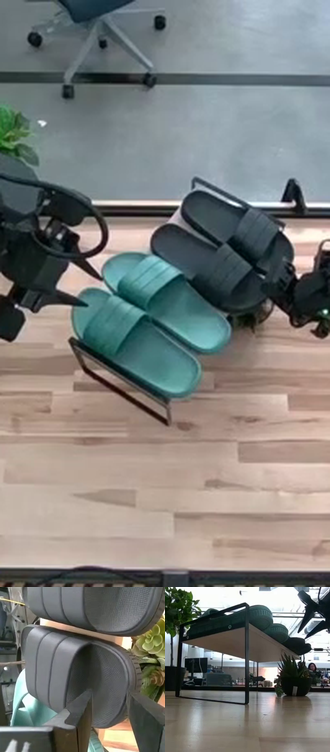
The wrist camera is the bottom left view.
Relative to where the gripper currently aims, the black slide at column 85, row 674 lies 0.022 meters left and 0.005 meters up.
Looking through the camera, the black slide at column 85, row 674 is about 0.135 meters away.
